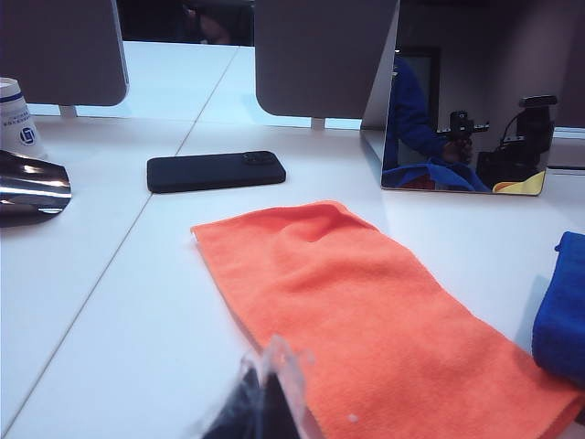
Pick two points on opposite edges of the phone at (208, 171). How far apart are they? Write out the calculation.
Real size ≈ 15.9 cm
Edges: (147, 176), (281, 167)
Size in the image = √((281 - 147)² + (176 - 167)²) = 134 px
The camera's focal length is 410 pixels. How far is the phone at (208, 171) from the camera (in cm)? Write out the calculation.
Depth = focal length · real size / size in the image = 410 · 15.9 / 134 = 48.6 cm
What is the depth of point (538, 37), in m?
0.460
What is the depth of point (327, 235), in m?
0.387
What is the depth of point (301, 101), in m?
0.656
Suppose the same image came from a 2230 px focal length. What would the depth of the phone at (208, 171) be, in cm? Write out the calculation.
Depth = focal length · real size / size in the image = 2230 · 15.9 / 134 = 264.6 cm
